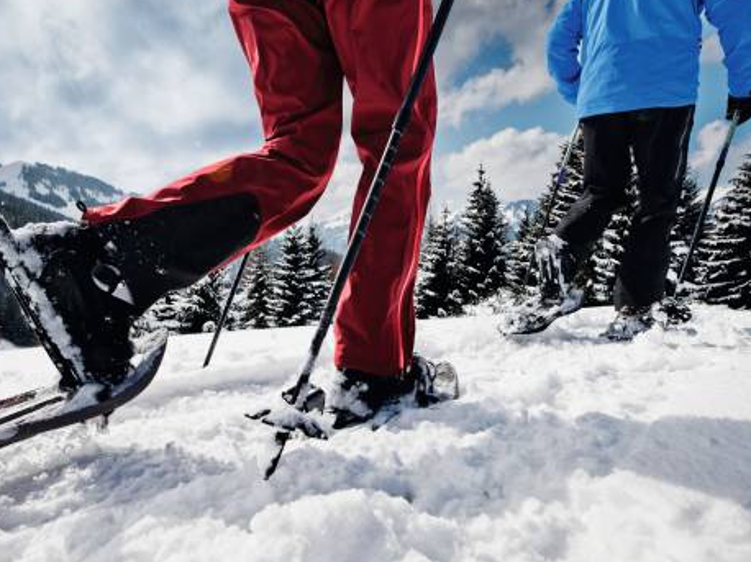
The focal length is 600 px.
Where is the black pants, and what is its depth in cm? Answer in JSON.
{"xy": [653, 194], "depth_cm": 216.7}
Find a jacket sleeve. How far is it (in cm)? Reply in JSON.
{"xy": [732, 9], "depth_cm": 206.3}
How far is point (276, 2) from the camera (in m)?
1.356
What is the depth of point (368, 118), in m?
1.354
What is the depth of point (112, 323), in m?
1.216
